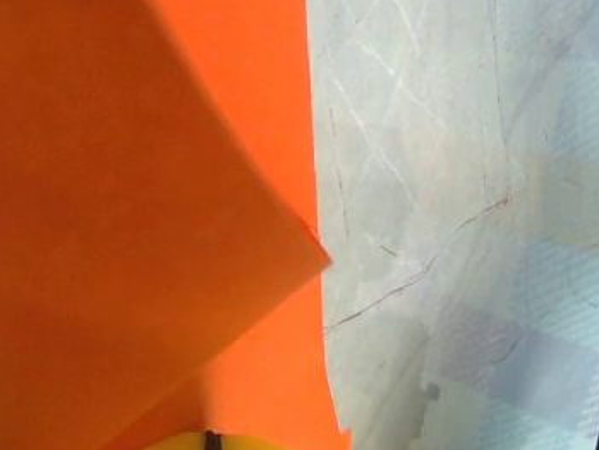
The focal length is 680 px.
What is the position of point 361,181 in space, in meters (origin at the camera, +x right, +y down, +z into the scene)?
(0.010, -0.007, 0.111)

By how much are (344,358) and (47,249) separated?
0.228 ft

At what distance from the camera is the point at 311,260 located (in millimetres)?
98

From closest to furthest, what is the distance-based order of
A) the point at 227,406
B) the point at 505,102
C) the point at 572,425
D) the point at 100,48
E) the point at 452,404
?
1. the point at 100,48
2. the point at 227,406
3. the point at 505,102
4. the point at 452,404
5. the point at 572,425

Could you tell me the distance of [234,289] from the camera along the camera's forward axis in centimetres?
8.6

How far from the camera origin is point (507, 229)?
6.71 inches

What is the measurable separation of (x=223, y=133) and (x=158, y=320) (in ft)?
0.076

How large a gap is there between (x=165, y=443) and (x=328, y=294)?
3.8 centimetres

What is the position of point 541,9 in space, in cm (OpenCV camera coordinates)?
(5.2, -4.7, 15.2)

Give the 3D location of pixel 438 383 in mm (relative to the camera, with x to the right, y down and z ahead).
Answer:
(31, 37, 161)

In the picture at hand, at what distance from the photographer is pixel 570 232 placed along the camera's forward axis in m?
0.215

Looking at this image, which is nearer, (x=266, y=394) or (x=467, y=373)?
(x=266, y=394)

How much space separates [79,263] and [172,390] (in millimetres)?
24

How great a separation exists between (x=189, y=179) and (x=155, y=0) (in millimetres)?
20

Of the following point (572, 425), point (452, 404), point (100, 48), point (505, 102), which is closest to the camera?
point (100, 48)

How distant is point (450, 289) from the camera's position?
15.2cm

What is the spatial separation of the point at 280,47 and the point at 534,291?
143 mm

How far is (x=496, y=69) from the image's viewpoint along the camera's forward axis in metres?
0.141

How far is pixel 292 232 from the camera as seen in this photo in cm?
9.2

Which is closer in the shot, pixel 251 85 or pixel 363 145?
pixel 251 85

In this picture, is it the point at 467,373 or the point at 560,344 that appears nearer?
the point at 467,373

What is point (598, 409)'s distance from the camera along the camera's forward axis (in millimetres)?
331

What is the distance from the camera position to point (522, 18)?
0.146m
